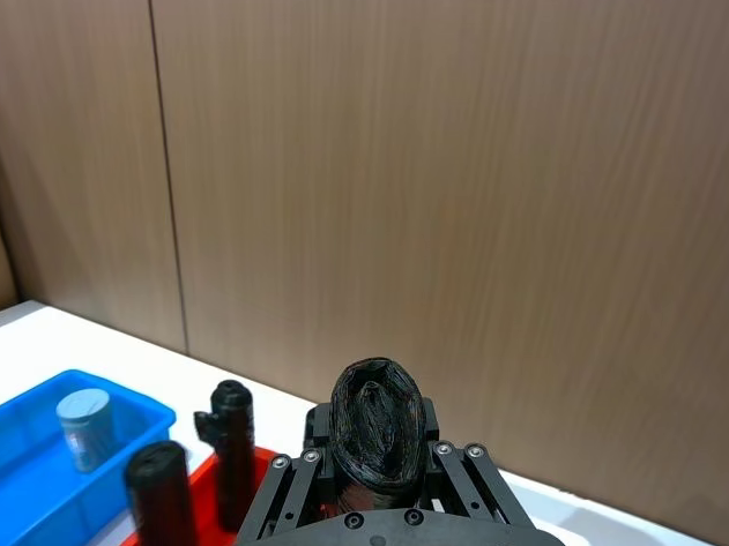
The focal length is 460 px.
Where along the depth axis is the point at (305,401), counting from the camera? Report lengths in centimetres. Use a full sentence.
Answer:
The camera sees the point at (305,401) at a depth of 65.2 cm.
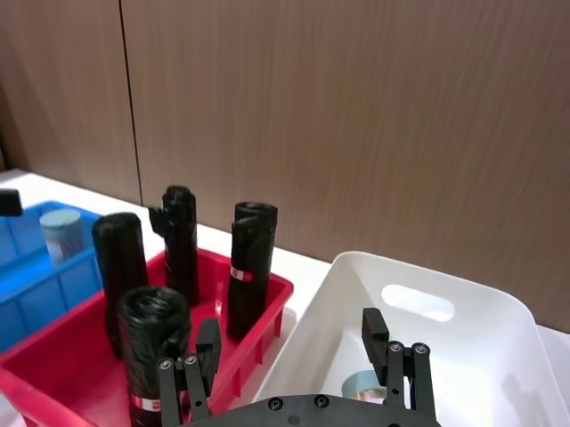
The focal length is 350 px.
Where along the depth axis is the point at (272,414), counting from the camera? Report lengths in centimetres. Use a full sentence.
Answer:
The camera sees the point at (272,414) at a depth of 10.6 cm.
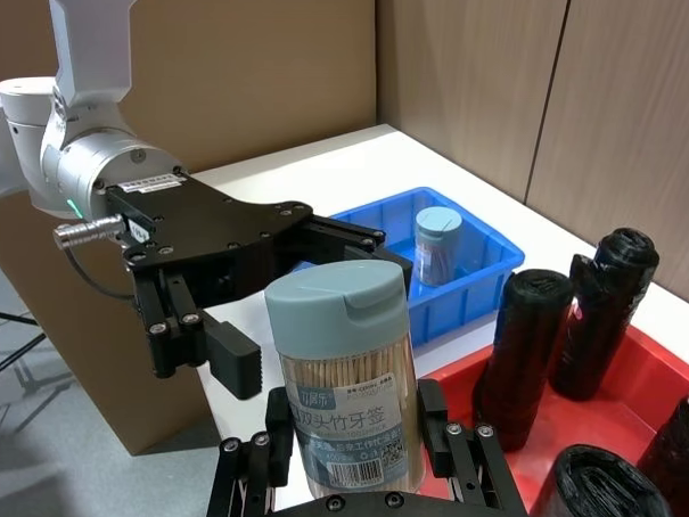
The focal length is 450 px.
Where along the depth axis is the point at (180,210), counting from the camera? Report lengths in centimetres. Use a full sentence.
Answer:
The camera sees the point at (180,210) at a depth of 20.7 cm.
